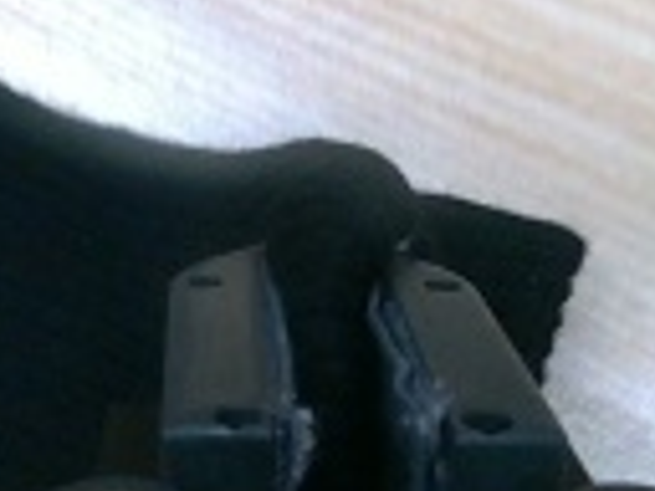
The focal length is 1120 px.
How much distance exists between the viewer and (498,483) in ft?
0.248

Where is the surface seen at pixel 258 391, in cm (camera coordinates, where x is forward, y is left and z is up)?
(7.9, 0.5, -1.0)

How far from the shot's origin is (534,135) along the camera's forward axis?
144 mm

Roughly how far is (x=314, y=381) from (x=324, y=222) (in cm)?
1.9

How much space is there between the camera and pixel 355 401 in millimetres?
93

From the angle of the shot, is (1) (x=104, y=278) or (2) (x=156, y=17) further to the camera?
(2) (x=156, y=17)

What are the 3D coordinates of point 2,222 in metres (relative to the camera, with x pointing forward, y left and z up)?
(0.114, 0.034, 0.002)

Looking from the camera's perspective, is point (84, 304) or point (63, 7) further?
point (63, 7)

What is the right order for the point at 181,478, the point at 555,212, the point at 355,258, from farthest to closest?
the point at 555,212
the point at 355,258
the point at 181,478

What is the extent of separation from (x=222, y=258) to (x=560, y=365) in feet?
0.148

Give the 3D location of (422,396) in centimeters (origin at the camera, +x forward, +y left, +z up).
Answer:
(8.1, -0.7, -1.1)

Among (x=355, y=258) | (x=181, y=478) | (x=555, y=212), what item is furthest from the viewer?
(x=555, y=212)

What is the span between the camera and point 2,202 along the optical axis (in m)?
0.116

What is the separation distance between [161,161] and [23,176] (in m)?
0.015

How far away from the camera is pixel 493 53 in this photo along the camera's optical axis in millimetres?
149

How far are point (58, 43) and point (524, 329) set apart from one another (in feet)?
0.240

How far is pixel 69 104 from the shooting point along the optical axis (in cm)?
14.2

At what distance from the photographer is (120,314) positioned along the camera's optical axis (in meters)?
0.107

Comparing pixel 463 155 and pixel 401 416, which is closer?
pixel 401 416

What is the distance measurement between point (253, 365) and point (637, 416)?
0.062m

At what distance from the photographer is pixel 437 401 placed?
79 mm

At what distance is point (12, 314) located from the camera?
4.24 inches
